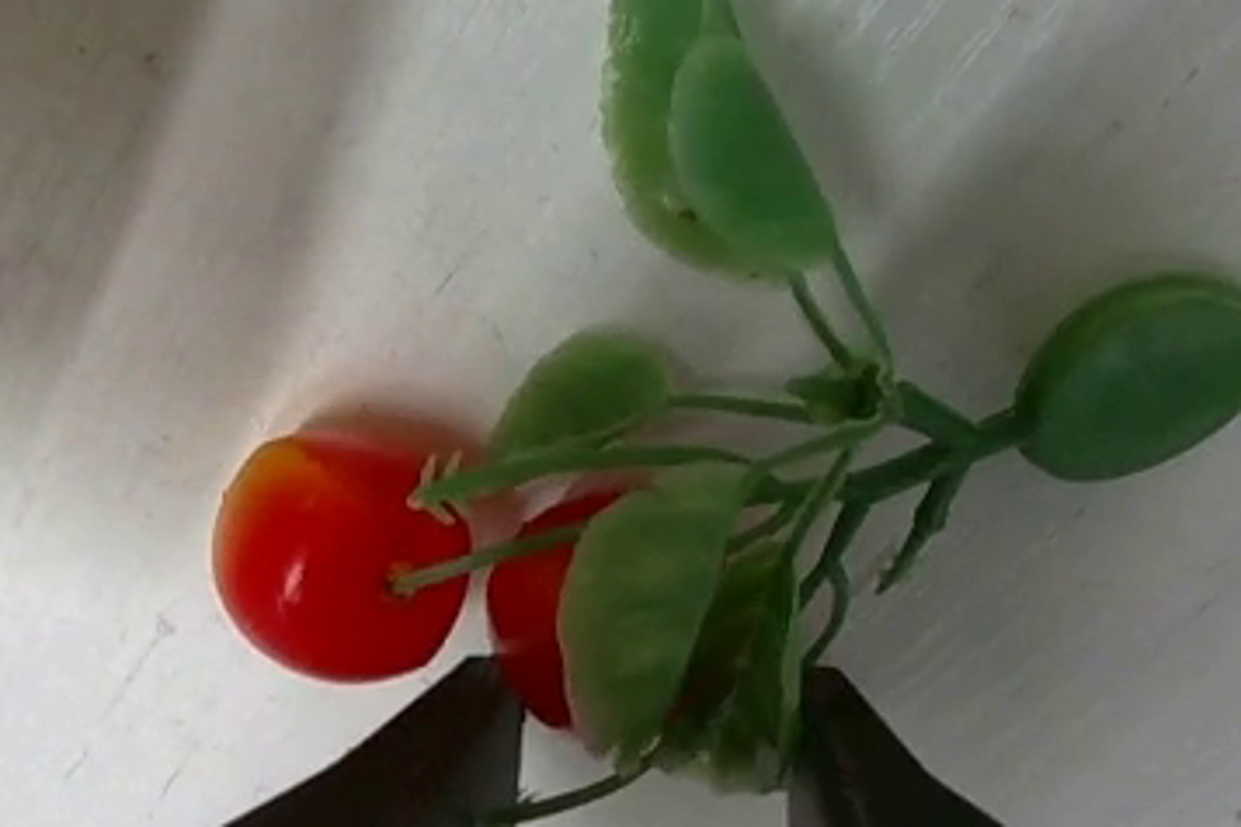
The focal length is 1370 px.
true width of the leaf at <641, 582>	13 millimetres
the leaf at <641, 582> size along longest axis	27 millimetres
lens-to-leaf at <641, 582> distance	120 millimetres
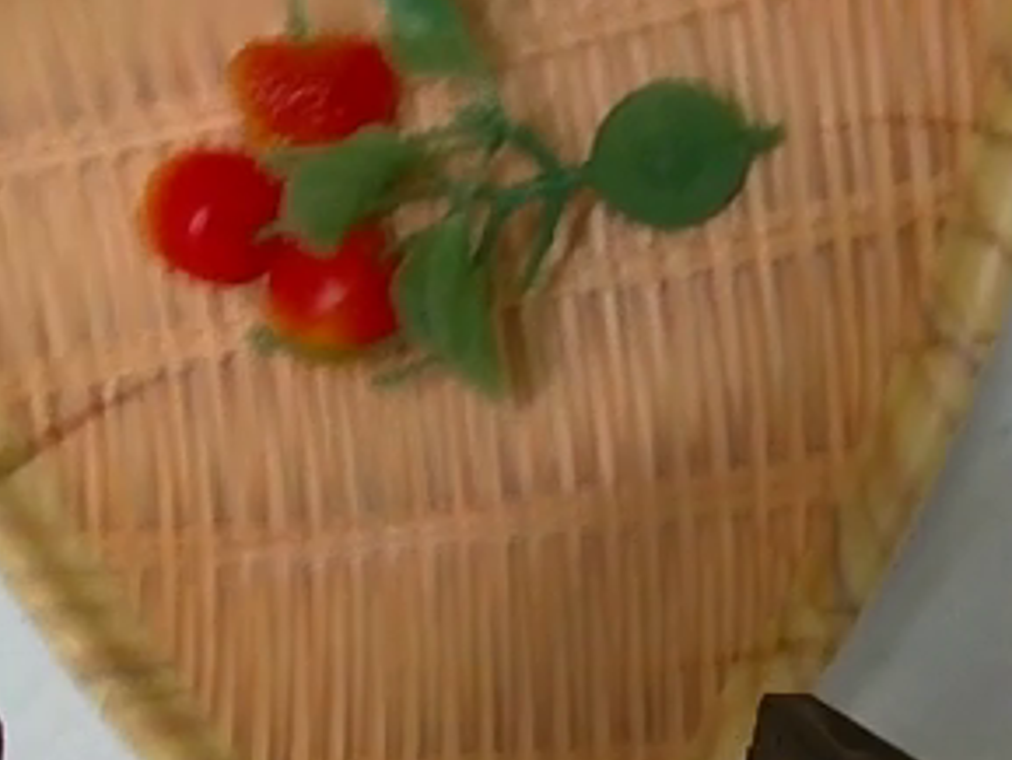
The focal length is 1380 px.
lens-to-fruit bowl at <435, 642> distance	236 millimetres
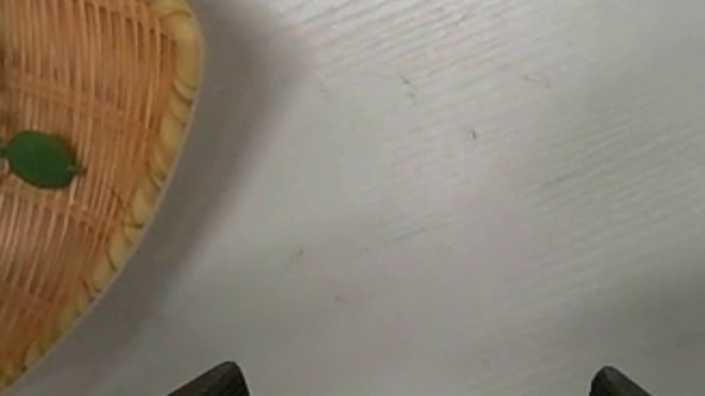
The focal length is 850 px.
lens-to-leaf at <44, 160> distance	300 millimetres
